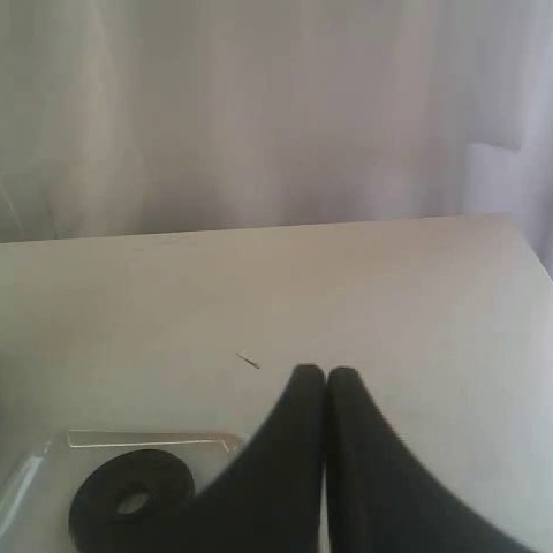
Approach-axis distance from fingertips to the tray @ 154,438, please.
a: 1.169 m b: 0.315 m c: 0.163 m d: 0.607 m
b

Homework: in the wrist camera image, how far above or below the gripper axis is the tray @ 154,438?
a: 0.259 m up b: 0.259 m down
b

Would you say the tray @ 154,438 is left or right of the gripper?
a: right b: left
b

